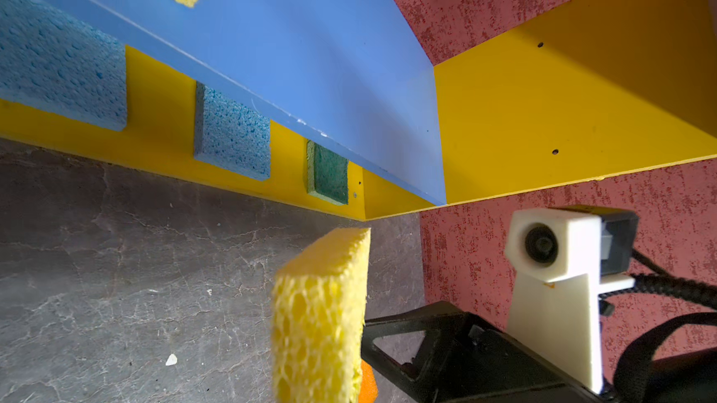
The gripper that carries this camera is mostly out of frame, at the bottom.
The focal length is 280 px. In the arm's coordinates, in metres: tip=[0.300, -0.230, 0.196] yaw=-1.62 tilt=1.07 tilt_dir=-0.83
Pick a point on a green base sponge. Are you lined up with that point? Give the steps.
Green base sponge: pixel (327, 172)
Going straight down, the gripper lands at: (123, 350)
Gap right in the image ≈ 0.199 m
Gap up in the image ≈ 0.192 m
Image right, in the arm's axes = (cos(yaw), sin(yaw)) = (cos(-1.62), sin(-1.62)) = (-0.049, -0.999)
Image up, in the arm's axes = (-sin(yaw), cos(yaw)) = (0.999, -0.049)
Move = gap right × image right + gap up × image up = 0.199 × (-0.049, -0.999) + 0.192 × (0.999, -0.049) = (0.182, -0.208) m
Goal = tip + move = (0.300, -0.230) + (0.182, -0.208) = (0.482, -0.438) m
Length of the move = √(0.182² + (-0.208)²) = 0.276 m
Lined up (within 0.02 m)? 0.276 ≥ 0.02, so no
